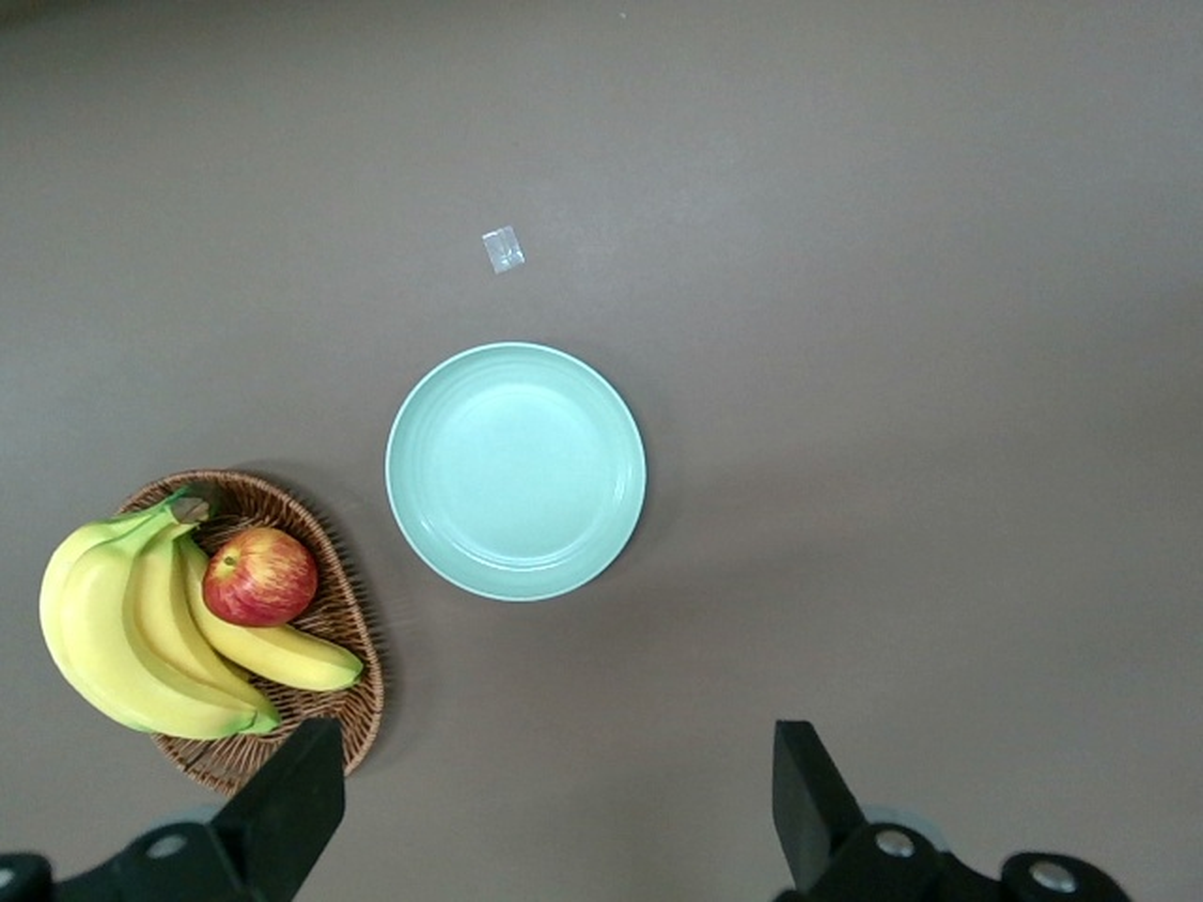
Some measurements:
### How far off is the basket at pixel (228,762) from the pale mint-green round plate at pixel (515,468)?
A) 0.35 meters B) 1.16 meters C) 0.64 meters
A

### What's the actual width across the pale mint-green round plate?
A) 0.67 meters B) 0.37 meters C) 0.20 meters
C

